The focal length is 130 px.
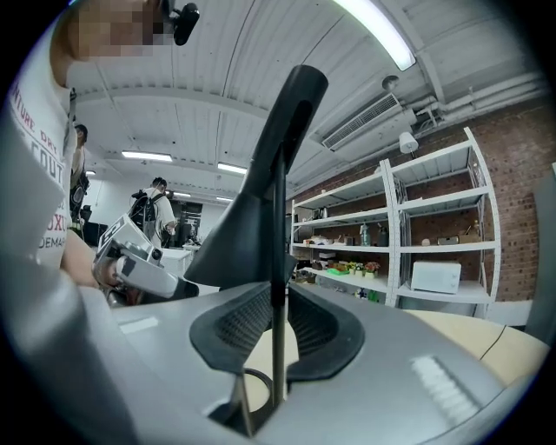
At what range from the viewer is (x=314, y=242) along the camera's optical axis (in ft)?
7.71

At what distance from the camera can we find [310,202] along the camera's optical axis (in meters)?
2.48

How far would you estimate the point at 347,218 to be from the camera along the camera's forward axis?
1.64 metres

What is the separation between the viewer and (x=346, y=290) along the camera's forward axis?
1.92 metres

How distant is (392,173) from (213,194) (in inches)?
195.22

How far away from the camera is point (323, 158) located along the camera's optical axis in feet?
8.69

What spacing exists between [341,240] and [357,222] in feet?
1.54

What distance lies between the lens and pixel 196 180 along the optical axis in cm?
379.3

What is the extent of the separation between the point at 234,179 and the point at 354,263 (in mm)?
3798

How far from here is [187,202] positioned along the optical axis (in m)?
4.33

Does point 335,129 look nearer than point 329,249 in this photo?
Yes

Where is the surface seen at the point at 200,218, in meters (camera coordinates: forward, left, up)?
(4.418, 3.004, 0.054)

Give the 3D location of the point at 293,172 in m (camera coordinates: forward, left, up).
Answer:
(3.379, -0.326, 1.274)

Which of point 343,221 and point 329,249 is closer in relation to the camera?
point 343,221

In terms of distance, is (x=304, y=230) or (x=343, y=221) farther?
(x=304, y=230)

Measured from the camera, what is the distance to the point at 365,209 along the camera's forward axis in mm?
1941

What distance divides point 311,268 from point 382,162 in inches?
73.72

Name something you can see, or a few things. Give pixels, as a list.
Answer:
- stem [278,262]
